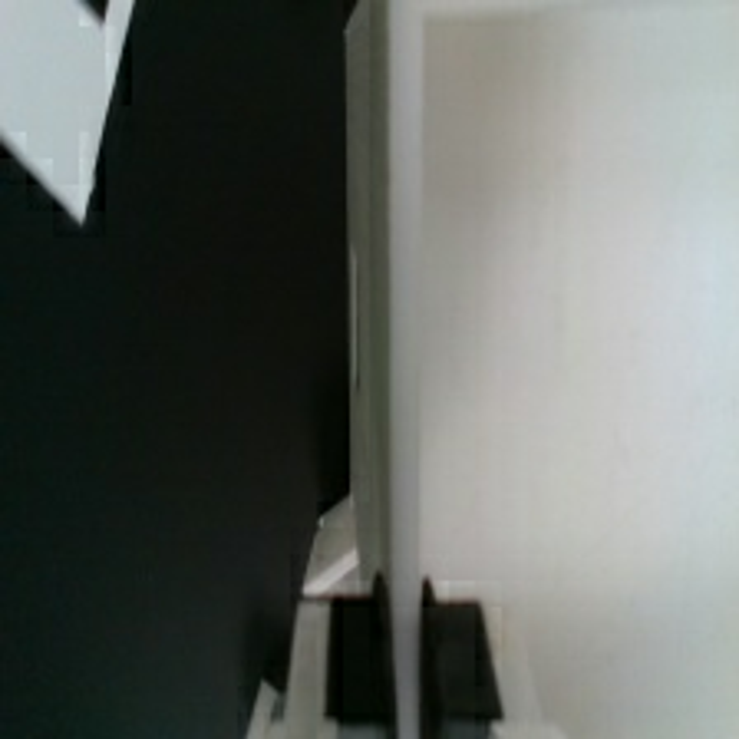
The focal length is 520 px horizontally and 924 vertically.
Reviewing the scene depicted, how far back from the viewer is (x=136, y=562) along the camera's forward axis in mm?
297

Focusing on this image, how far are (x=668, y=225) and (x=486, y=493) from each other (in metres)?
0.063

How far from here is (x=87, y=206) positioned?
269 mm

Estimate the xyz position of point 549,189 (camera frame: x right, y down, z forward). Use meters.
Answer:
(0.046, -0.026, 0.138)

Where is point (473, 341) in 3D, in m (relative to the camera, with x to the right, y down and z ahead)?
(0.027, -0.003, 0.142)

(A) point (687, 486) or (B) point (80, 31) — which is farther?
(B) point (80, 31)

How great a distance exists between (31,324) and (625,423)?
0.288m

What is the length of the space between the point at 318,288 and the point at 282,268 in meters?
0.019

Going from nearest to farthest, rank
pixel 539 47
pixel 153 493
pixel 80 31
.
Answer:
pixel 539 47 < pixel 80 31 < pixel 153 493

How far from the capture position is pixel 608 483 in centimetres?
14.8

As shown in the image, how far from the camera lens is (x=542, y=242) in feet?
0.459

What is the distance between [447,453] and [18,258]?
250 mm

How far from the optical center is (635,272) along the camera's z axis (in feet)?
0.464

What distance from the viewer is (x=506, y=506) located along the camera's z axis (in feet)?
0.484

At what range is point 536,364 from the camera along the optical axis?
14.3 cm

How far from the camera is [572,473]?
0.147m

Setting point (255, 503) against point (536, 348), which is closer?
point (536, 348)

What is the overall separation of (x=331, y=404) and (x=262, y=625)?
0.086 metres

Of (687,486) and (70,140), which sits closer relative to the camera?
(687,486)

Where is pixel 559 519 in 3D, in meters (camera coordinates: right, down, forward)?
(0.052, 0.025, 0.148)

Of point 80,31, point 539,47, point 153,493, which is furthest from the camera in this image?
point 153,493

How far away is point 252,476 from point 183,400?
4.3 cm

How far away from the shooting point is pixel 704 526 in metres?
0.150
